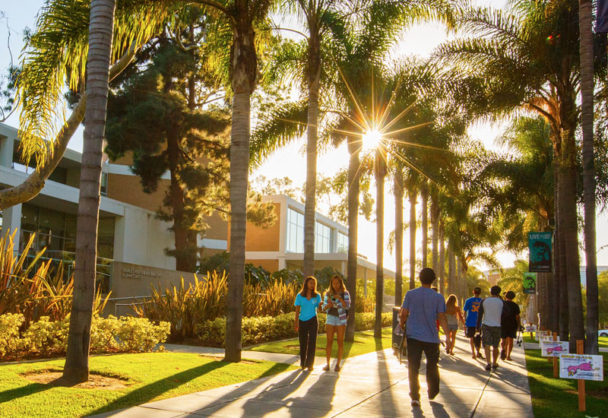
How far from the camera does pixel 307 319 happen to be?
11.2 m

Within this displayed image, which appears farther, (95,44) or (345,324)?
(345,324)

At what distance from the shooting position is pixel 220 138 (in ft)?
97.7

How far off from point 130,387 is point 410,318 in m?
3.79

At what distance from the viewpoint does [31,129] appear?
1090 cm

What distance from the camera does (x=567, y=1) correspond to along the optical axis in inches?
639

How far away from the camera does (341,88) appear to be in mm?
19891

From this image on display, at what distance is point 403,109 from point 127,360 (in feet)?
46.4

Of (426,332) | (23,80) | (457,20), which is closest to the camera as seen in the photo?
(426,332)

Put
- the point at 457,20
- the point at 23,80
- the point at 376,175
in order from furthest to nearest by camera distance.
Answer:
the point at 376,175 → the point at 457,20 → the point at 23,80

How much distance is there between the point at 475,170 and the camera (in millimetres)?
28234

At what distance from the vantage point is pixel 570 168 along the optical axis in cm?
1555

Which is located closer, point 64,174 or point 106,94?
point 106,94

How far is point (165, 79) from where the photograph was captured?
2905cm

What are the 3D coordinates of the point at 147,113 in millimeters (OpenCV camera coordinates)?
(-7044, -4302, 27078)

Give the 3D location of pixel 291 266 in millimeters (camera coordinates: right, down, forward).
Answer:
(-1035, 4737, 49562)

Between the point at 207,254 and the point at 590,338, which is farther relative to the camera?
the point at 207,254

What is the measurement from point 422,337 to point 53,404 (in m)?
4.52

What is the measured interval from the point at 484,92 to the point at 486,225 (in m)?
13.0

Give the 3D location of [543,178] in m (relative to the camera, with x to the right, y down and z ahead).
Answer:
(10.03, -1.26, 25.12)

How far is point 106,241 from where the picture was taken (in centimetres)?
3192

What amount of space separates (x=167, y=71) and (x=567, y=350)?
2273 centimetres

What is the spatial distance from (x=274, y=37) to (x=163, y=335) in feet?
30.7
